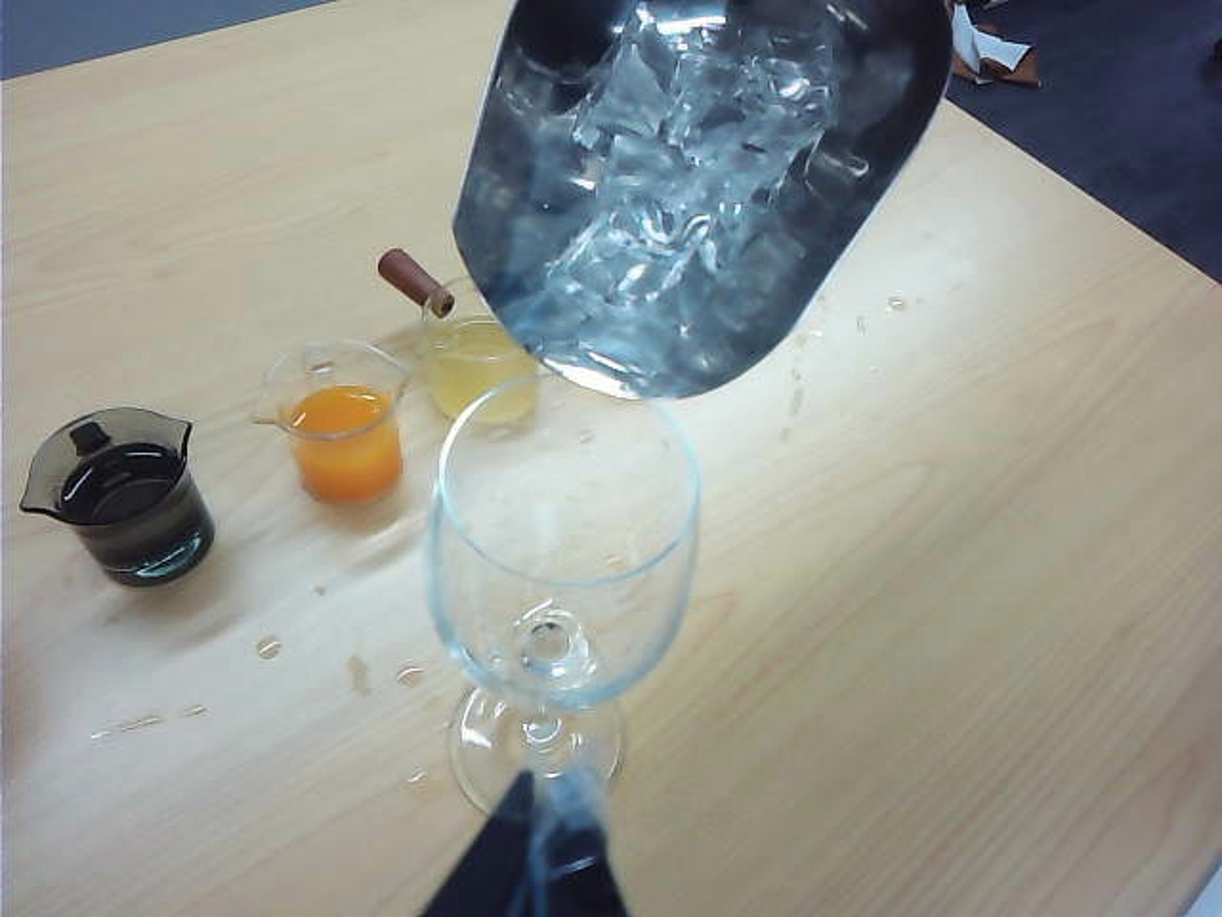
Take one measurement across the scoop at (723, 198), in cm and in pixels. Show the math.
True span ≈ 11.0 cm
Endpoints: (461, 198), (879, 198)
Span in pixels = 879 − 461 = 418 px
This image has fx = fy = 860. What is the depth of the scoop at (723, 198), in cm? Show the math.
Distance from the camera = focal length × true span / span in pixels = 860 × 11.0 / 418 = 22.6 cm
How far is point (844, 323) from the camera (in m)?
0.55
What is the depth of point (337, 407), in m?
0.42
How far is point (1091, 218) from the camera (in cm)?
65.2
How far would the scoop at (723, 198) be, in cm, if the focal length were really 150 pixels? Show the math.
Distance from the camera = focal length × true span / span in pixels = 150 × 11.0 / 418 = 3.9 cm
